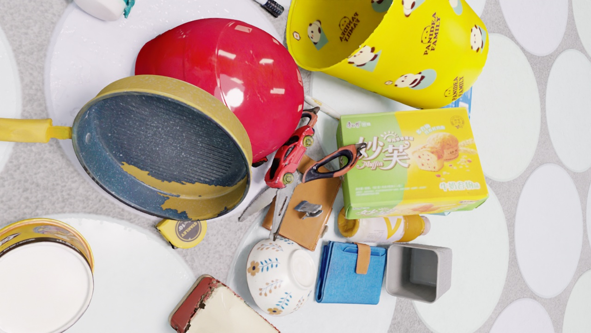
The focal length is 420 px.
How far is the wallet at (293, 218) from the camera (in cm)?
67.4
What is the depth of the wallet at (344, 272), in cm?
72.4
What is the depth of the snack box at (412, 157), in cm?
67.1
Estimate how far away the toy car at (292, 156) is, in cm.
61.1
